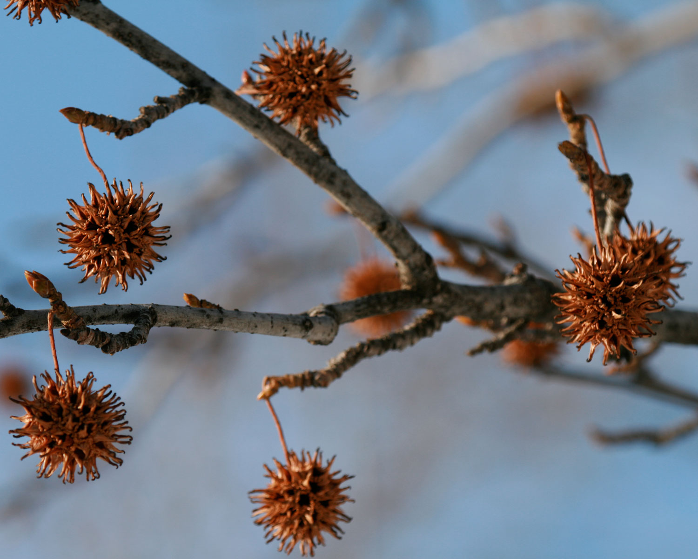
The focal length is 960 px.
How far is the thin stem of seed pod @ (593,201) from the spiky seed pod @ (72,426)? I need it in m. Approximately 0.160 meters.
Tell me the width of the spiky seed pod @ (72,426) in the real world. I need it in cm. Somewhere near 3.3 centimeters.
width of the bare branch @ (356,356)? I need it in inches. The bare branch @ (356,356): about 0.2 inches.
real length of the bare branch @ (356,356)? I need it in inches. close to 2.7 inches
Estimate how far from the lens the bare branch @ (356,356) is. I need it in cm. The depth is 31.8 centimeters.
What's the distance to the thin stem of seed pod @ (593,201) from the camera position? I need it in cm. Its depth is about 28.4 centimeters.
